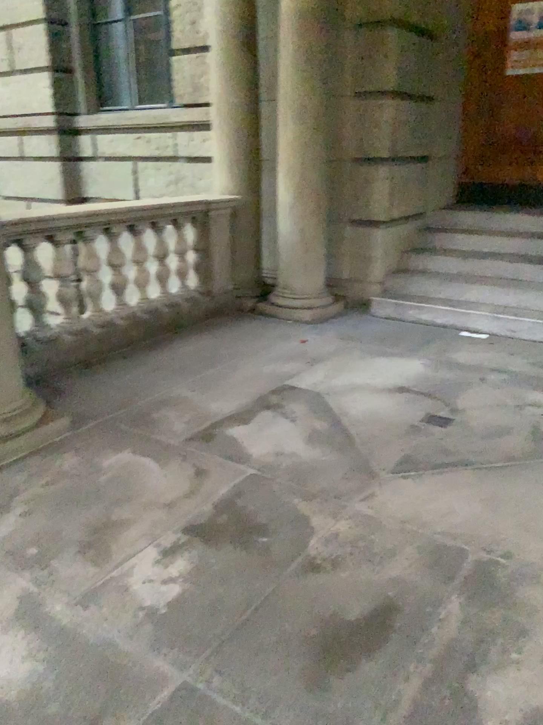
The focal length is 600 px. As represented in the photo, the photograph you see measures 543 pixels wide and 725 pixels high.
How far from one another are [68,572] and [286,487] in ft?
3.11

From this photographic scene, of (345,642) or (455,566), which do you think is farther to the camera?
(455,566)

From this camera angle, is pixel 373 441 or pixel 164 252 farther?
pixel 164 252

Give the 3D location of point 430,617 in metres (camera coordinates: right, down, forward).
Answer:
(0.49, 0.81, 1.86)

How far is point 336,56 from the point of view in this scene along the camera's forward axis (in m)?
4.72

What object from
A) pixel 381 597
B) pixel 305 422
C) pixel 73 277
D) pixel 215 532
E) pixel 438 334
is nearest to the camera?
pixel 381 597

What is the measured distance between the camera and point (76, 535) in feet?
7.47

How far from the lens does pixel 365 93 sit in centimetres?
499

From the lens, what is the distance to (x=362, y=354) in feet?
13.9

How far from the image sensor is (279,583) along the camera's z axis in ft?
6.61

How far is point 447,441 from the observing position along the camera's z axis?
3.00m

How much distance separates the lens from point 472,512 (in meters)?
2.41

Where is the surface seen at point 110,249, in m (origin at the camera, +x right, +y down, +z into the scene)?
(-1.15, -0.75, 4.30)

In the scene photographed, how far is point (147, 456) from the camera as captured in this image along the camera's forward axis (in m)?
2.86

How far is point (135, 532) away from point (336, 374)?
6.38 ft

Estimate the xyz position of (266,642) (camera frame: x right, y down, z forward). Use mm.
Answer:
(-13, 850, 1771)

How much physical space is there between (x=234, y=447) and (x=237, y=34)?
3.52 m

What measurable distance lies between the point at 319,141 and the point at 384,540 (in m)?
3.52

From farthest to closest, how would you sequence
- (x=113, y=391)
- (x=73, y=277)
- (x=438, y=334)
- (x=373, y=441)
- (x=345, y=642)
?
1. (x=438, y=334)
2. (x=73, y=277)
3. (x=113, y=391)
4. (x=373, y=441)
5. (x=345, y=642)

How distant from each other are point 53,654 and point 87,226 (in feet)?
9.64

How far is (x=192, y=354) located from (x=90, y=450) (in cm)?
145

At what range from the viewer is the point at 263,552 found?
2.17m

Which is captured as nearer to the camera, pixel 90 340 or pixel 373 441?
pixel 373 441
